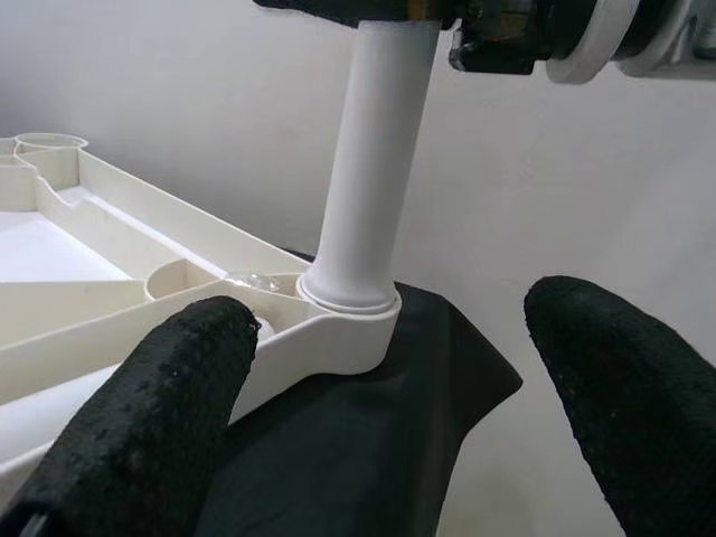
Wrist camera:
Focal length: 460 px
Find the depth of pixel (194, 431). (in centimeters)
6.9 centimeters.
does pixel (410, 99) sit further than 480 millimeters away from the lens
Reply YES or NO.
NO.
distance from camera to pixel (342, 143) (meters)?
0.212 meters.
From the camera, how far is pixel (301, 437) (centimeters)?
18.3 centimeters.
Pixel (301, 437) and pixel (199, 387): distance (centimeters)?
12.2 centimeters.
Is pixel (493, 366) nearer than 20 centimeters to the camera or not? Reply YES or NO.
NO.
